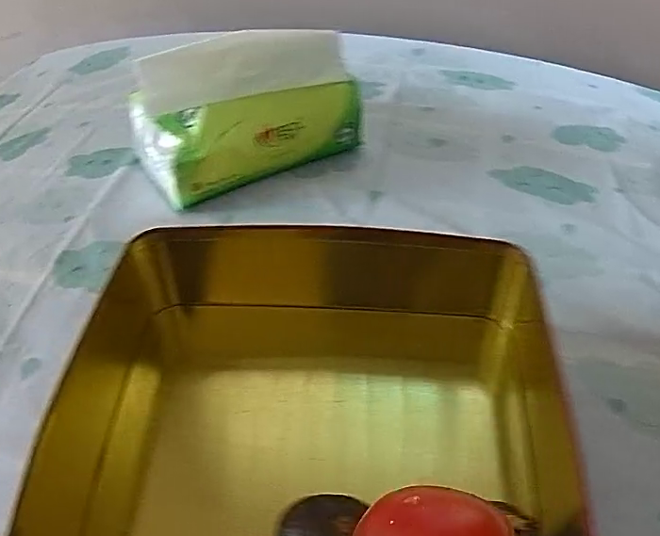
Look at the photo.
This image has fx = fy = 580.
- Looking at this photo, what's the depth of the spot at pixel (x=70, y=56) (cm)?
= 61.2
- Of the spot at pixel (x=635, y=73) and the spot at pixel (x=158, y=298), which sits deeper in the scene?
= spot at pixel (x=635, y=73)
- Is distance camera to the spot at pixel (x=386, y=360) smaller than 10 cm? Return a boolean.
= false
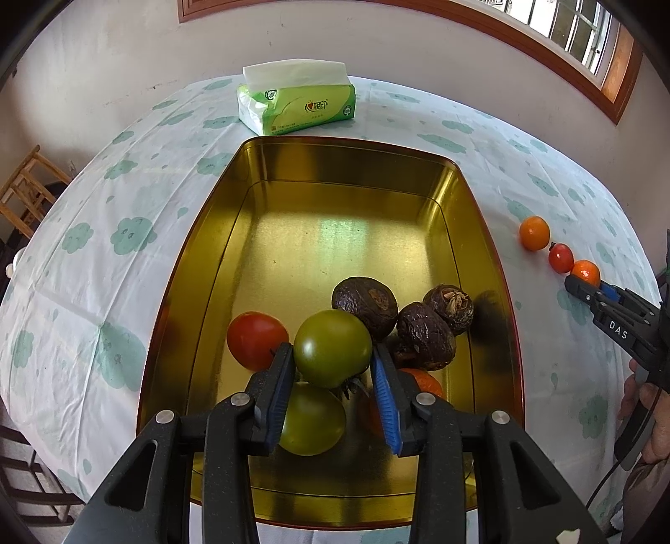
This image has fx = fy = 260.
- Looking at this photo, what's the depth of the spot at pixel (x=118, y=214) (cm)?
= 19.6
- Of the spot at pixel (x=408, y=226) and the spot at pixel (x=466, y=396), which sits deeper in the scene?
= spot at pixel (x=408, y=226)
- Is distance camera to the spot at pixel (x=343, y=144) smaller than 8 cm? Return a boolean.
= false
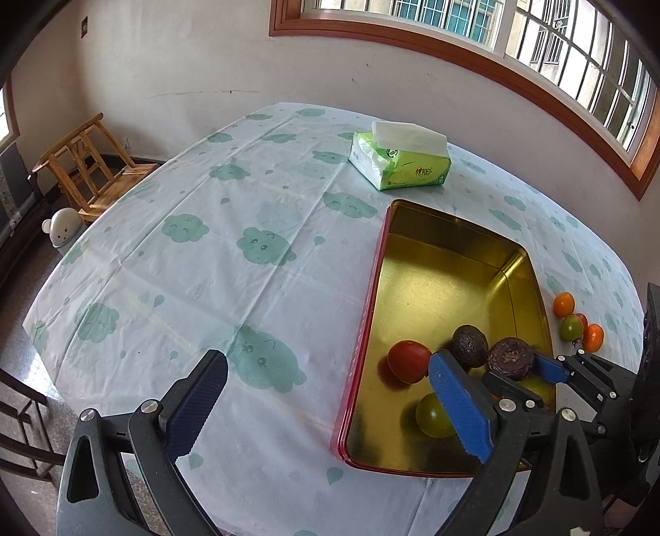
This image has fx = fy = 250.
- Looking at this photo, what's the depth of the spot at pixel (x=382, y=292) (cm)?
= 23.2
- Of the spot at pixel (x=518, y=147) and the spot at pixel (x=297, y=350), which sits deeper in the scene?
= spot at pixel (x=518, y=147)
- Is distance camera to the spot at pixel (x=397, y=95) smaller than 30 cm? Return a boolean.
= false
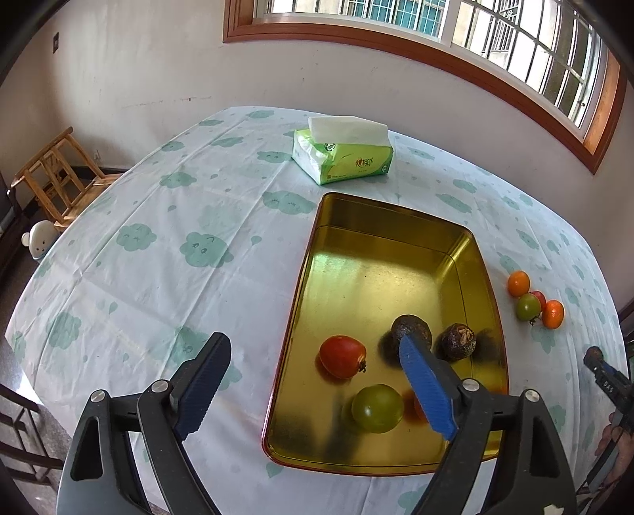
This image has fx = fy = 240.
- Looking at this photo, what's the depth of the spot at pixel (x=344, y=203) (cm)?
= 24.4
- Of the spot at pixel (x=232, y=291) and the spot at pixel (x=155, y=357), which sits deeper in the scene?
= spot at pixel (x=232, y=291)
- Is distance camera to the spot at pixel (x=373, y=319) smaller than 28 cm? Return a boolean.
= true
